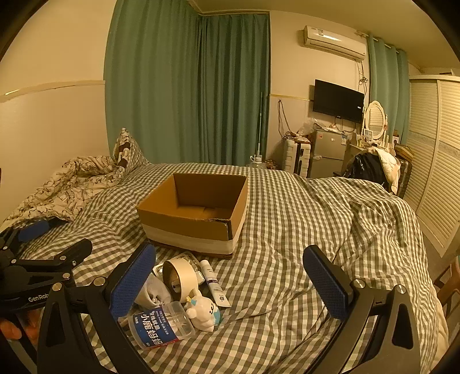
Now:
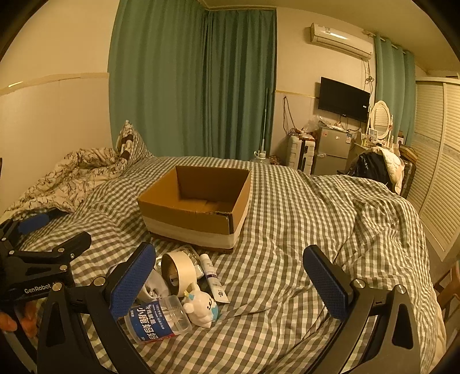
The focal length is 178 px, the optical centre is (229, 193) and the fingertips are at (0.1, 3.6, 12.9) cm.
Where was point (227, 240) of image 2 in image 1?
[226, 246]
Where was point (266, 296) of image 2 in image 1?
[266, 299]
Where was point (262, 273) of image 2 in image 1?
[262, 277]
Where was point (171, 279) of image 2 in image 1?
[173, 286]
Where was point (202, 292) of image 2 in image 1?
[203, 298]
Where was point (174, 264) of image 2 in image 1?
[175, 271]
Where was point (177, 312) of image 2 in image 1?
[180, 317]
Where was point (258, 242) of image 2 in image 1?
[257, 247]
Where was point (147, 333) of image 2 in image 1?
[151, 338]
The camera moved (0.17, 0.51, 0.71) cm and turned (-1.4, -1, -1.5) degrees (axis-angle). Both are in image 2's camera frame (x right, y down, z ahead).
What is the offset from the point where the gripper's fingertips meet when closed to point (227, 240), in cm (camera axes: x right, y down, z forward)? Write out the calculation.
Same point in image 1: (226, 246)
Lens distortion: small
With the camera's turn undone = (226, 246) rotated by (1.4, 1, 1.5) degrees = (228, 241)
Disparity in x = 228 - 227 = 1 px, too small to triangulate
Depth ~ 33.6 cm
Right of the camera ~ -0.5 cm
Down from the camera ~ 9.2 cm
Offset = (right, down, depth) - fingertips = (-0.5, 9.2, 33.6) - (0.1, 3.6, 12.9) = (-0.6, 5.6, 20.7) cm
If I closed now, would that point be between the fingertips? no
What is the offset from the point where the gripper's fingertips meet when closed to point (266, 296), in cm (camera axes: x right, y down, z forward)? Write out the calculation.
Same point in image 1: (266, 299)
Lens distortion: too large to triangulate
Depth ~ 25.3 cm
Right of the camera ~ 6.1 cm
Down from the camera ~ 17.1 cm
Offset = (right, down, depth) - fingertips = (6.1, 17.1, 25.3) - (0.1, 3.6, 12.9) = (6.0, 13.5, 12.4) cm
If I closed now, would that point be between the fingertips? no
